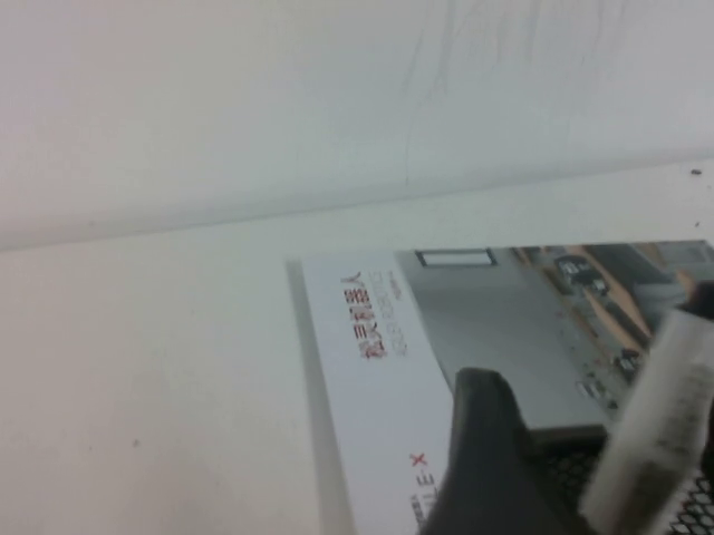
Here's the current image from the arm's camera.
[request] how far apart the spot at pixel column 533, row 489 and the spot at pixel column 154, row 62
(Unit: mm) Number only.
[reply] 332
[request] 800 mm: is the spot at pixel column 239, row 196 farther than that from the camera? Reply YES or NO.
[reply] NO
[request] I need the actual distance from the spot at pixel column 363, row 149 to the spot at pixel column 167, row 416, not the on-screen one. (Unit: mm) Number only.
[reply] 219
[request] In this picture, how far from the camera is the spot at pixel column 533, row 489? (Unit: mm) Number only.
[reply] 72
